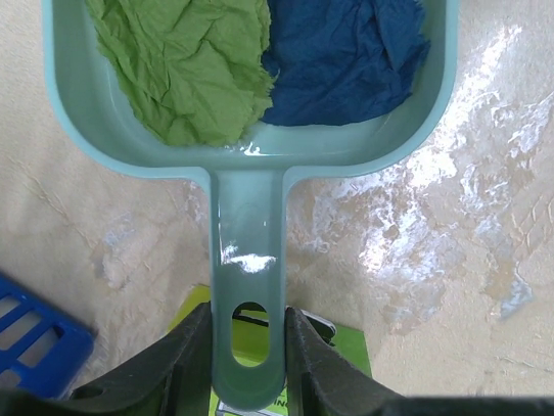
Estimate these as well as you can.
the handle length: 8cm.
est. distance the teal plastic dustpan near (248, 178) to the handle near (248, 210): 1cm.
